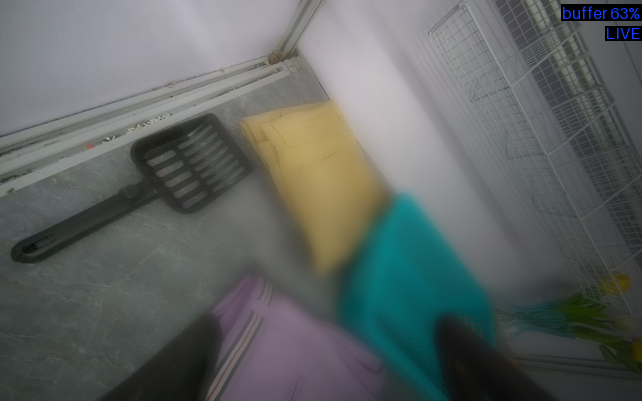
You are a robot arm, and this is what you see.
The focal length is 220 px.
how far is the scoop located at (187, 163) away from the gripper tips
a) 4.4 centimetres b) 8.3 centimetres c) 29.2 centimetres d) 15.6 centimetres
c)
